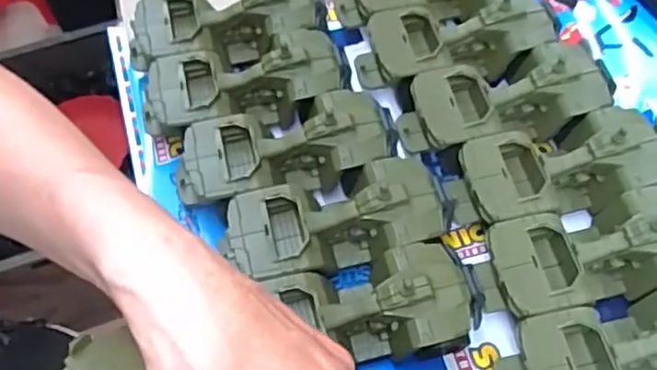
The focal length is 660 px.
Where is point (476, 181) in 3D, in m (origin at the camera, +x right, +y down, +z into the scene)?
(0.123, -0.003, 0.551)

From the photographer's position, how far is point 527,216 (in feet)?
1.755

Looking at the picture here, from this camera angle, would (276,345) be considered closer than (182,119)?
Yes

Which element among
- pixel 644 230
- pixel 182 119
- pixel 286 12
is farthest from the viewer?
pixel 286 12

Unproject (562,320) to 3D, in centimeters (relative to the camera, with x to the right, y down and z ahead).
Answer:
(17.5, 10.1, 49.4)

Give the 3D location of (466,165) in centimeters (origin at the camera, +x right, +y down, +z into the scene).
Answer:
(11.7, -1.7, 56.2)

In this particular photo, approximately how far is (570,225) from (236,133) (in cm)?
30.7

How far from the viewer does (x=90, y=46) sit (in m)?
1.186

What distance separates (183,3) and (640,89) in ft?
1.516

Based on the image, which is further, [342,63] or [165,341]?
[342,63]

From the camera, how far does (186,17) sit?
66.1 centimetres

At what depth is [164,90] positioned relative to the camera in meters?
0.588

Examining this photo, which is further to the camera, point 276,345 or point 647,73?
point 647,73

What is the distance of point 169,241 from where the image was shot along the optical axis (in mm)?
238

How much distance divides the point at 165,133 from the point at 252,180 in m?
0.098

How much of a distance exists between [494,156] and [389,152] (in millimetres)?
89

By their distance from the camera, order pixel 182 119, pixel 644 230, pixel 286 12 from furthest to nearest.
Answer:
1. pixel 286 12
2. pixel 182 119
3. pixel 644 230

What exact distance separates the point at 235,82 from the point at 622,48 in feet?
1.325

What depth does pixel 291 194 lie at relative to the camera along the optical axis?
0.555 m

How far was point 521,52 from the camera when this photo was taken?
2.049ft

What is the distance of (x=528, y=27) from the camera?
622 mm

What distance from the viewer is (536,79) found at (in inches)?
23.17

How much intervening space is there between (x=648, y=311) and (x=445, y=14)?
35.2 cm
